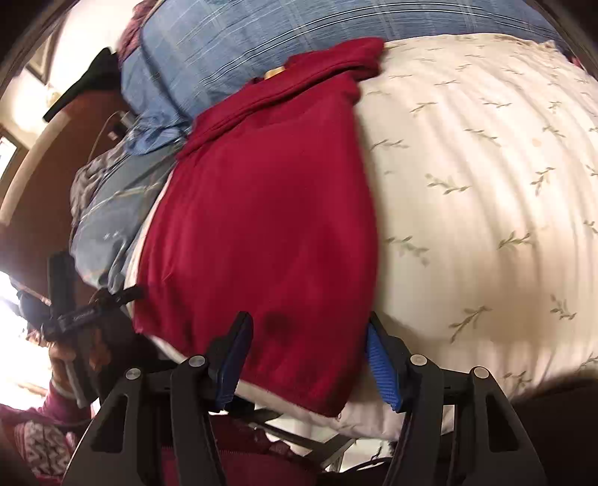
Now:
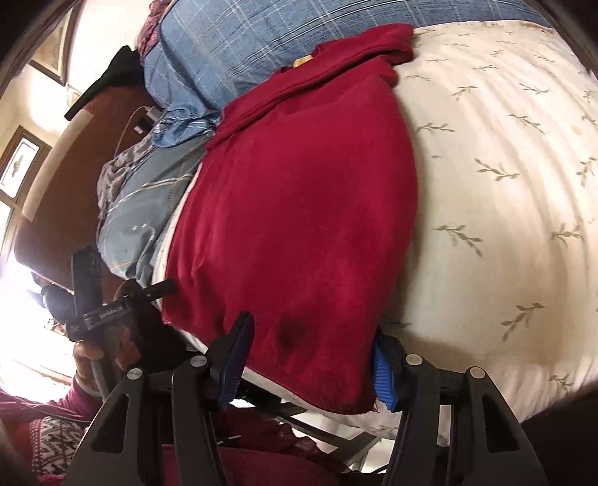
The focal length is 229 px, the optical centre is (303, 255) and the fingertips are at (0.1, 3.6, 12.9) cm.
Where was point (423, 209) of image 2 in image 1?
[376, 222]
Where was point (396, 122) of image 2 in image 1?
[353, 139]
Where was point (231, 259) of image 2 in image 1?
[200, 268]
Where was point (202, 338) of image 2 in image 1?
[174, 345]
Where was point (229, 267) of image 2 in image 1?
[198, 276]
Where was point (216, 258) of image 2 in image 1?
[186, 266]
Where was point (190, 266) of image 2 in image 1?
[160, 274]
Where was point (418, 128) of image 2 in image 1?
[373, 145]
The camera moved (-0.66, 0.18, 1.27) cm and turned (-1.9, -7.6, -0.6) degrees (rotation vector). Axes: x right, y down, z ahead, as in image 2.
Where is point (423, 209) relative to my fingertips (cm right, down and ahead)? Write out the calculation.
Same point in image 1: (376, 222)
Lens distortion: too large to triangulate
Depth by eye ≈ 11.3 cm
Right of the camera ≈ 6.6 cm
Down from the camera ≈ -2.5 cm
Offset = (right, down, depth) - fingertips = (6.6, -2.5, 11.3) - (0.1, 3.6, 12.9) = (6.5, -6.1, -1.6) cm
Between the fingers? no
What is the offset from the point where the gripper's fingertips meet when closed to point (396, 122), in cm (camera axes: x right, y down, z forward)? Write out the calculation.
Same point in image 1: (353, 139)
Lens distortion: too large to triangulate
Depth by eye ≈ 12.1 cm
Right of the camera ≈ 6.0 cm
Down from the camera ≈ -8.6 cm
Offset = (right, down, depth) - fingertips = (6.0, -8.6, 12.1) - (0.1, 3.6, 12.9) = (5.9, -12.2, -0.8) cm
Between the fingers? no
